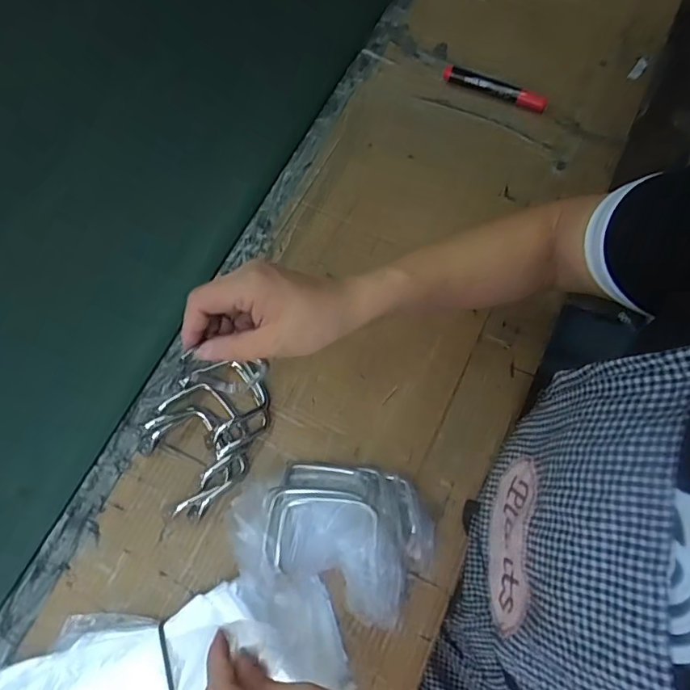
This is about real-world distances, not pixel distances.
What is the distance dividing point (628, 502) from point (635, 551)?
2.3 centimetres

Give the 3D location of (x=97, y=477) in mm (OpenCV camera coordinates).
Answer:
(-240, 128, 498)

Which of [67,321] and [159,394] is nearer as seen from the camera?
[159,394]

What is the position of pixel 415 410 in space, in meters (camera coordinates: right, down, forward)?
(0.070, 0.065, 0.511)

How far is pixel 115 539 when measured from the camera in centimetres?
47.6

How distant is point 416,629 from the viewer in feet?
1.478

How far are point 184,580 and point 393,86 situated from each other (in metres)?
0.588

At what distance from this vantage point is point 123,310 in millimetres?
616

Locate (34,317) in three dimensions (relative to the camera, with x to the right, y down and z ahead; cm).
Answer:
(-35.6, -3.2, 58.9)

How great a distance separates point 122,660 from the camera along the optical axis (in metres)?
0.420

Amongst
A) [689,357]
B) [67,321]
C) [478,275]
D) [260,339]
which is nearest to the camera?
[689,357]

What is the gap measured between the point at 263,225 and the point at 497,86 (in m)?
0.319

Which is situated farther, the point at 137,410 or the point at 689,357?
the point at 137,410

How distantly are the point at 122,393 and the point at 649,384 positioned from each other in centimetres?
56.2

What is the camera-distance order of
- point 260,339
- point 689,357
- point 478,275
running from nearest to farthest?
point 689,357 → point 260,339 → point 478,275

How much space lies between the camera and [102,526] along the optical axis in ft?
1.574

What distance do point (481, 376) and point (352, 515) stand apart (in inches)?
7.77

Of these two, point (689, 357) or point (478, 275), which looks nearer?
point (689, 357)

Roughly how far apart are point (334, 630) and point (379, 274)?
12.25 inches

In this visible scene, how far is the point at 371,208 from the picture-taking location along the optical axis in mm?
625

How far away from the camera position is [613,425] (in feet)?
0.916

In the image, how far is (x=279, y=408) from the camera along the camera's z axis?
51.3 cm

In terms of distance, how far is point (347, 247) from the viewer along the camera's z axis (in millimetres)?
576
